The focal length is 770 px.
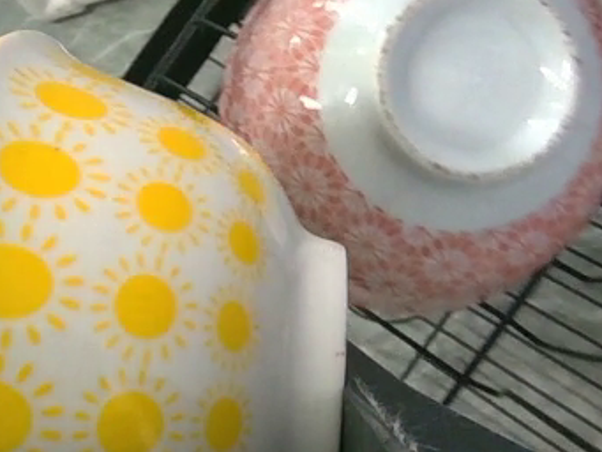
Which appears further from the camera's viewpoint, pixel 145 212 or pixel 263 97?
pixel 263 97

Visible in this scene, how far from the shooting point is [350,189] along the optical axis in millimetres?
197

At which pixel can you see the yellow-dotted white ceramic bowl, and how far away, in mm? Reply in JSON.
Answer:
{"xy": [89, 371], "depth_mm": 82}

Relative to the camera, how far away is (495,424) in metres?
0.422

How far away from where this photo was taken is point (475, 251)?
203 mm

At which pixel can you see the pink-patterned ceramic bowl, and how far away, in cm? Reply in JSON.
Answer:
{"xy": [443, 126], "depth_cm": 18.5}

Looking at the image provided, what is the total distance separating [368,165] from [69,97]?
103 mm

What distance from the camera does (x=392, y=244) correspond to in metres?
0.202

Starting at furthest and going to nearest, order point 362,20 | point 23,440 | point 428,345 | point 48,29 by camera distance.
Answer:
point 48,29 > point 428,345 > point 362,20 > point 23,440

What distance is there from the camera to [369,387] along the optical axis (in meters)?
0.106

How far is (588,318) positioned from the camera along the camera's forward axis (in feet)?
1.390

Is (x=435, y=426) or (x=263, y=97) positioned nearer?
(x=435, y=426)

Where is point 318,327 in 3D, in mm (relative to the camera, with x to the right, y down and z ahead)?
(2, 15, 111)

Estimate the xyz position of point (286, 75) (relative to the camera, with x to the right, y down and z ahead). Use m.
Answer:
(-0.004, -0.039, 0.200)

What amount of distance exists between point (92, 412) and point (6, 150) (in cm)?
3.3

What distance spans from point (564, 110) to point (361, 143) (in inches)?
1.81

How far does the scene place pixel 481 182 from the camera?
0.187m

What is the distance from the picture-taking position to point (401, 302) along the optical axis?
0.219 meters

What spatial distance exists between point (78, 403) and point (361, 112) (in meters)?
0.124
